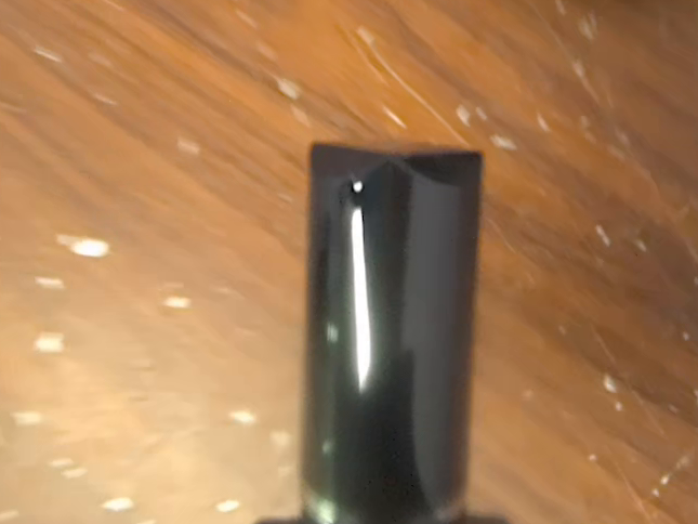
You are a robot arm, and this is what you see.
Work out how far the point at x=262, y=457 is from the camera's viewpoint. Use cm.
18 centimeters
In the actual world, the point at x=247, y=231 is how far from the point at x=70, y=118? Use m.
0.06 meters
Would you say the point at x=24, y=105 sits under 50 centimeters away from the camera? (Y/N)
Y
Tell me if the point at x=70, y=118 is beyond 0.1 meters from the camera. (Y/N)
Y
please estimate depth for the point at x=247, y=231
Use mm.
183 millimeters
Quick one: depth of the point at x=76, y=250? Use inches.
8 inches
